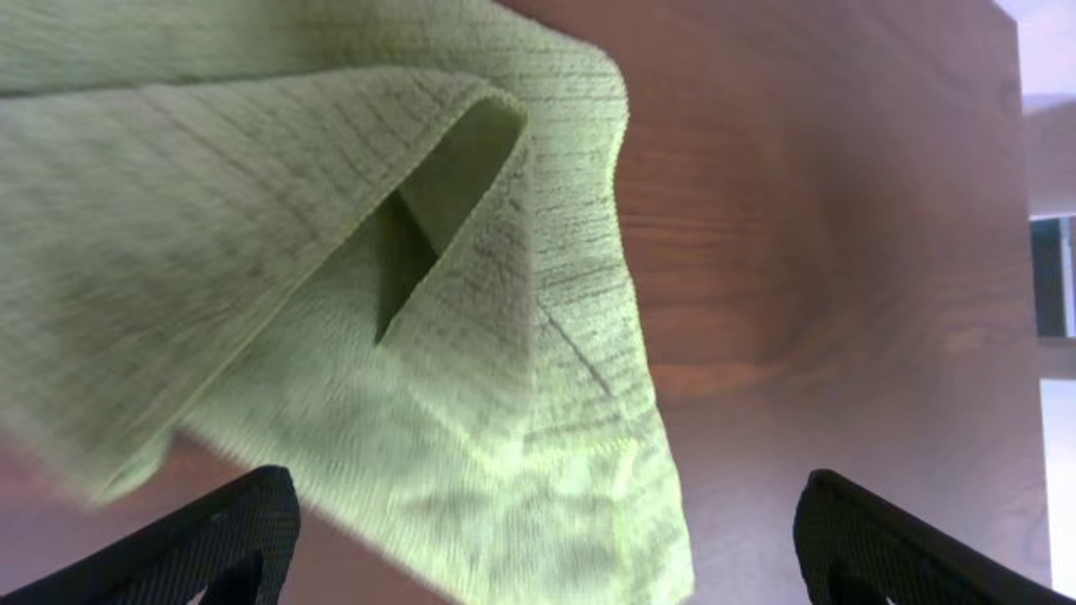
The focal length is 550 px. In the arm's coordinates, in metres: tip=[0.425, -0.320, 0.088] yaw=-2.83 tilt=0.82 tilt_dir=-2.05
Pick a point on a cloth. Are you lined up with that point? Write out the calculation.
Cloth: at (421, 115)
Spot straight below the gripper: (356, 430)
Gap right in the image ≈ 0.001 m
Gap up in the image ≈ 0.088 m
Image right, in the arm's axes = (cos(yaw), sin(yaw)) = (cos(-2.83), sin(-2.83)) = (-0.952, -0.307)
Image up, in the arm's axes = (-sin(yaw), cos(yaw)) = (0.307, -0.952)
Move = gap right × image right + gap up × image up = 0.001 × (-0.952, -0.307) + 0.088 × (0.307, -0.952) = (0.026, -0.084) m
New position = tip + move = (0.425, -0.320) + (0.026, -0.084) = (0.451, -0.404) m
Distance to move = √(0.026² + (-0.084)²) = 0.088 m
Lined up (within 0.02 m)? 0.088 ≥ 0.02, so no
